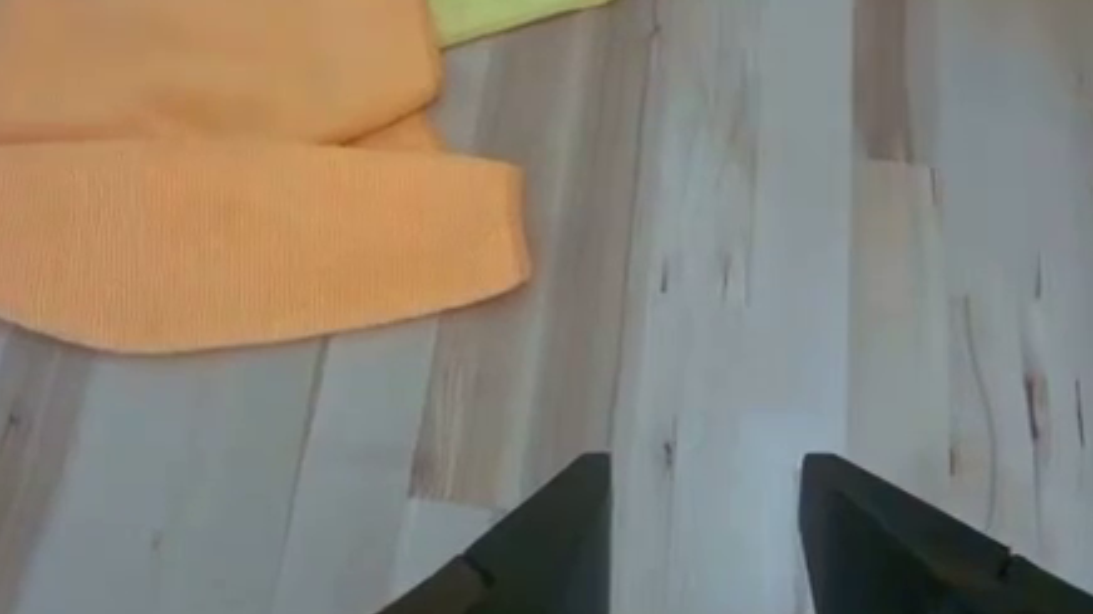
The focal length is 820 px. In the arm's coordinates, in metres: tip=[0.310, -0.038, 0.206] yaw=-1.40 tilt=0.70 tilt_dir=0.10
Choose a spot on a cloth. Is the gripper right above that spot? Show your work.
Cloth: at (106, 98)
Spot straight below the gripper: (626, 581)
Error right in the image: about -0.242 m
Error up in the image: about 0.213 m
Image right, in the arm's axes = (cos(yaw), sin(yaw)) = (cos(-1.40), sin(-1.40)) = (0.170, -0.985)
Image up, in the arm's axes = (-sin(yaw), cos(yaw)) = (0.985, 0.170)
Move = error right * image right + error up * image up = -0.242 * (0.170, -0.985) + 0.213 * (0.985, 0.170) = (0.169, 0.275) m
New position = tip + move = (0.310, -0.038) + (0.169, 0.275) = (0.479, 0.237) m
Distance to move = sqrt(0.169^2 + 0.275^2) = 0.323 m
Lined up (within 0.02 m)? 0.323 >= 0.02, so no
